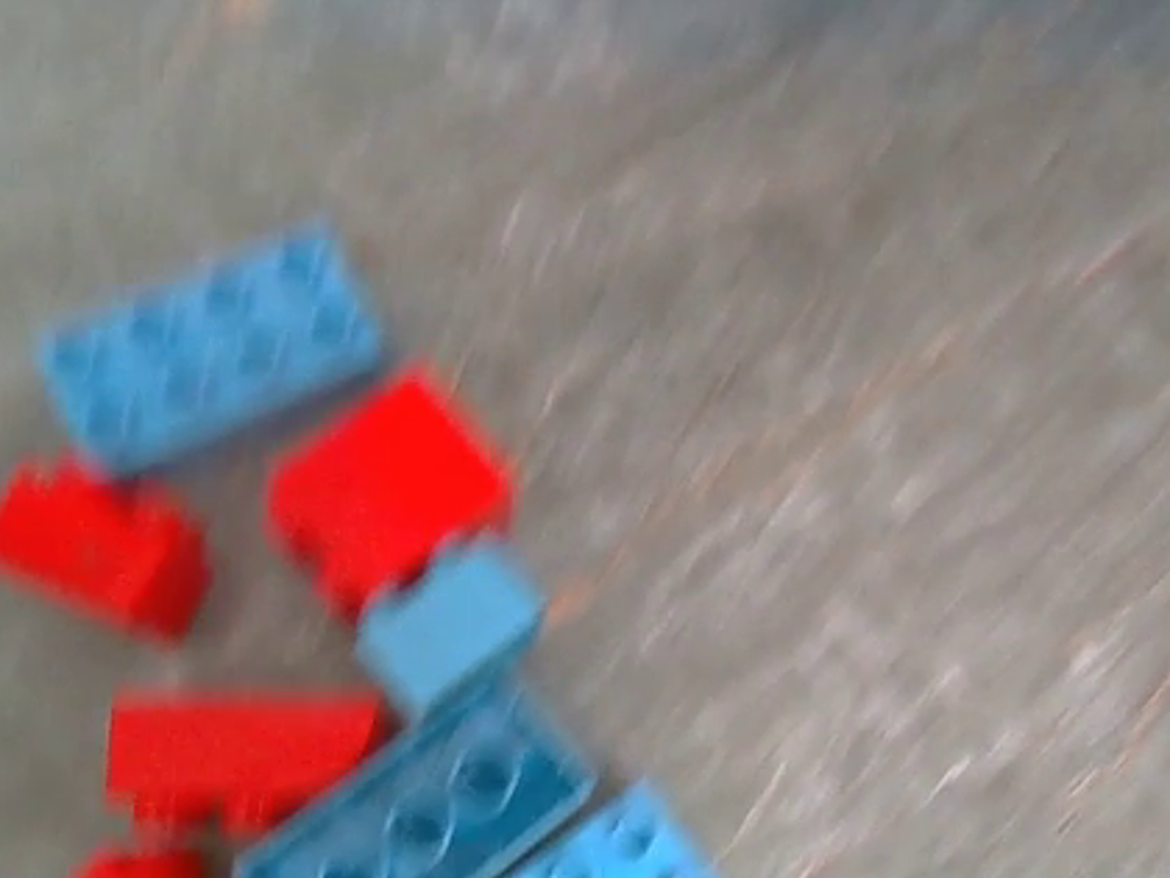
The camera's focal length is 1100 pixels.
**Question:** Seen in the photo, is the red lego at (394,483) positioned left or right of the blue brick at (151,374)?
**Answer:** right

**Question:** Hey, quick question: would the blue brick at (151,374) be too wide for the gripper if the fingers open to 3 inches? Reply YES or NO.
**Answer:** NO

**Question:** Is the red lego at (394,483) narrow enough to fit between gripper fingers that open to 0.8 inches? Reply YES or NO.
**Answer:** NO

